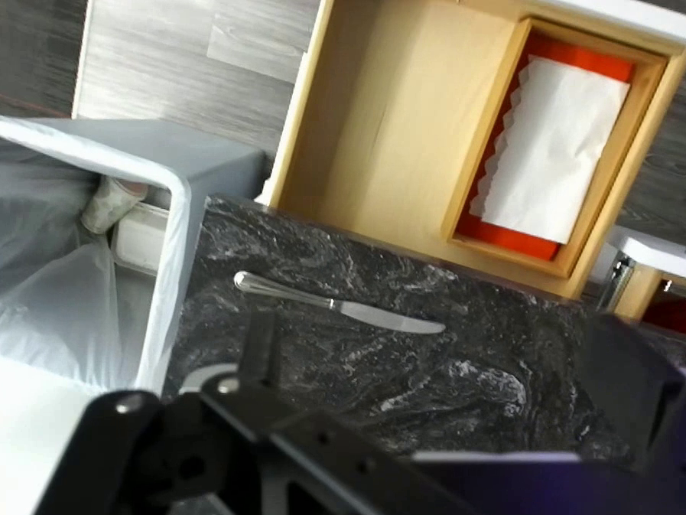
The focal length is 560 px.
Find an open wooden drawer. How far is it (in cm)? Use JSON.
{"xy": [401, 114], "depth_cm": 68.8}
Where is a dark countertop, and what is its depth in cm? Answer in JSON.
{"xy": [485, 360], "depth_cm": 60.7}
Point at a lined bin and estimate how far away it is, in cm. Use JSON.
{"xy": [180, 200], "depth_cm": 75.6}
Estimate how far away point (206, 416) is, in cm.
11.1
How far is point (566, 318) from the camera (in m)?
0.585
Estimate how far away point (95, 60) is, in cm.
140.5
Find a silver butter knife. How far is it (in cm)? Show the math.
Position in the image: (339, 306)
Opposite edges: (233, 278), (438, 333)
Apparent size = √((438 - 233)² + (333 - 278)²) = 212 px
True size ≈ 22.8 cm
Distance from the camera = focal length · true size / apparent size = 560 · 22.8 / 212 = 60.2 cm
